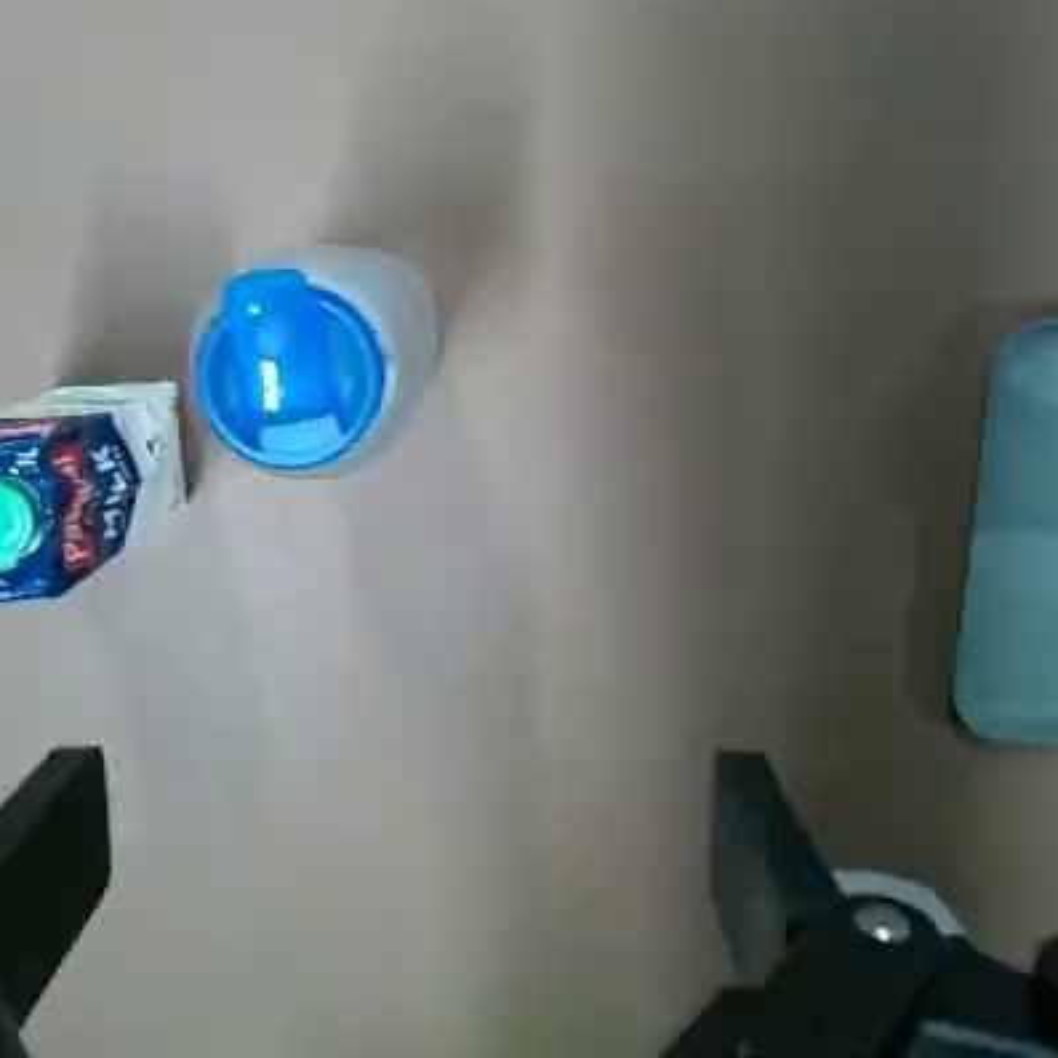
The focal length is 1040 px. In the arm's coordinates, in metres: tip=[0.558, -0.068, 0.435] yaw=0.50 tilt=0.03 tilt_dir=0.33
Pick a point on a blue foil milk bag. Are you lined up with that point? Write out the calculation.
Blue foil milk bag: pixel (1, 505)
Going straight down, the gripper lands at: (444, 420)
Gap right in the picture ≈ -0.171 m
Gap up in the picture ≈ -0.009 m
Picture right, in the arm's axes = (cos(yaw), sin(yaw)) = (cos(0.50), sin(0.50)) = (0.878, 0.479)
Picture up, in the arm's axes = (-sin(yaw), cos(yaw)) = (-0.479, 0.878)
Move = gap right * picture right + gap up * picture up = -0.171 * (0.878, 0.479) + (-0.009) * (-0.479, 0.878) = (-0.146, -0.090) m
New position = tip + move = (0.558, -0.068) + (-0.146, -0.090) = (0.412, -0.158) m
Length of the move = sqrt((-0.146)^2 + (-0.090)^2) = 0.172 m
Lined up (within 0.02 m)? 0.172 >= 0.02, so no
